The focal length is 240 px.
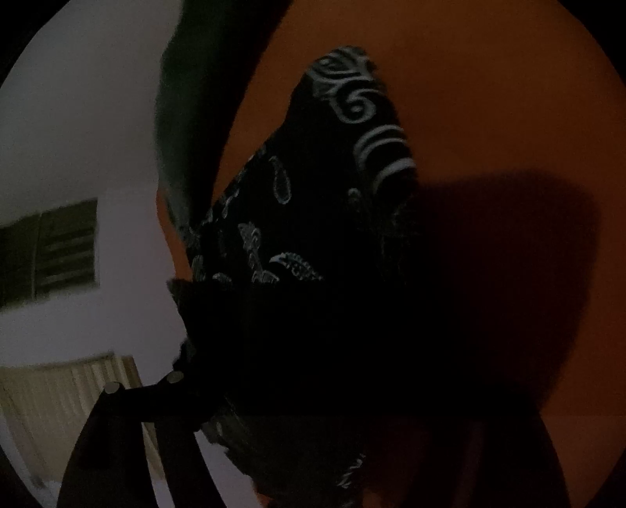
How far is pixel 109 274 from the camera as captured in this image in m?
0.86

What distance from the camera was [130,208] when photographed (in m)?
1.00

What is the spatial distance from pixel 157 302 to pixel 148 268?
17.7 cm

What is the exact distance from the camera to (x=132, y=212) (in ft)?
3.28

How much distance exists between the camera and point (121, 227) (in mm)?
952

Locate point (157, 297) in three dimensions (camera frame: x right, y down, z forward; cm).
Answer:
(-72.5, 16.8, 95.6)

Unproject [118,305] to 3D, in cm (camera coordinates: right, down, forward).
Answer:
(-90.0, 20.3, 84.0)

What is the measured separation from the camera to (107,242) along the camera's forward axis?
0.89 m

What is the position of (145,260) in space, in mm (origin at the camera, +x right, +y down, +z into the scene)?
(-819, -7, 978)

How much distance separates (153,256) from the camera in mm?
1006

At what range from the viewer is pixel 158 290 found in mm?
969

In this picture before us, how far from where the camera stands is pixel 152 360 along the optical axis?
83.4cm

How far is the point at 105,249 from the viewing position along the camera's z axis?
2.875 ft
